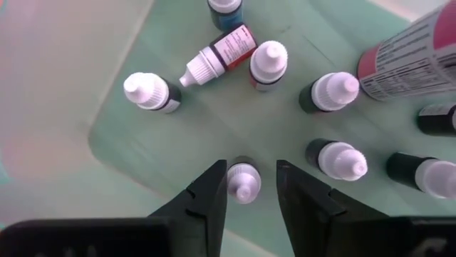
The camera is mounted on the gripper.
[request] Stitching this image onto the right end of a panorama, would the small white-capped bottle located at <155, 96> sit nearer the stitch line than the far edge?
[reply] Yes
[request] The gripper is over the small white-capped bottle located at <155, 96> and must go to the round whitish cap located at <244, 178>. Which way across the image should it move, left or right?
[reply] Right
